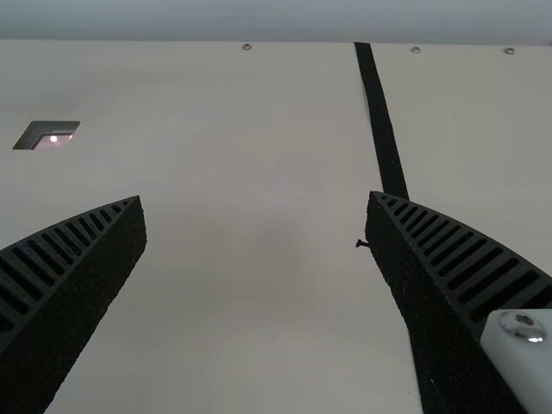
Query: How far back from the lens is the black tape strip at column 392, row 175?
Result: 362 mm.
